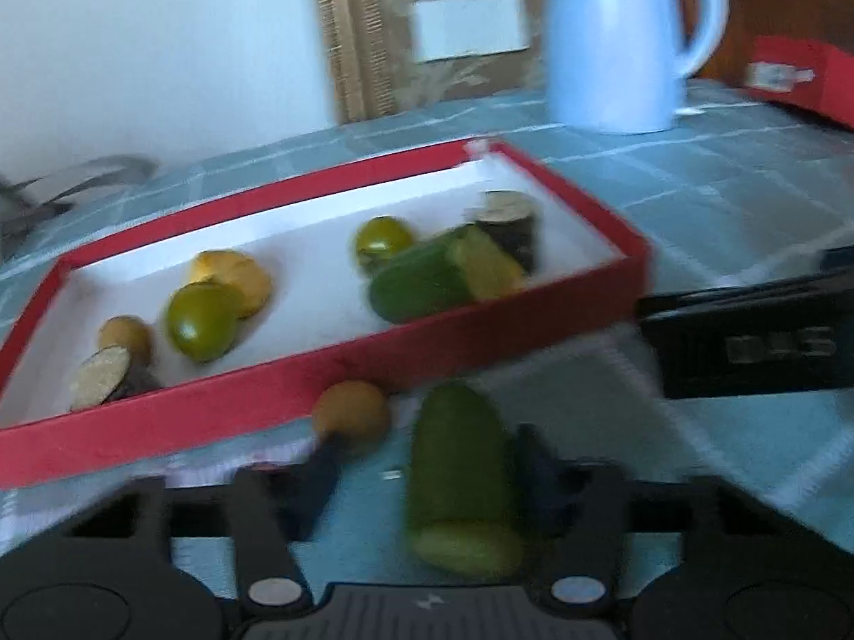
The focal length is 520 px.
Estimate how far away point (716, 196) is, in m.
0.33
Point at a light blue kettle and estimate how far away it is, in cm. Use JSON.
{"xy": [623, 22], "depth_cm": 43.5}
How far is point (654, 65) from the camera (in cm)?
45.4
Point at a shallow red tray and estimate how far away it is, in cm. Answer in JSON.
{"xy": [268, 401], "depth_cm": 17.6}
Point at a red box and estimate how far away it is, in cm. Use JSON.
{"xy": [840, 87], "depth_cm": 46.1}
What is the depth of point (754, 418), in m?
0.17
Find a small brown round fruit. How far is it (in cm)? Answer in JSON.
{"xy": [352, 414], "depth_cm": 16.4}
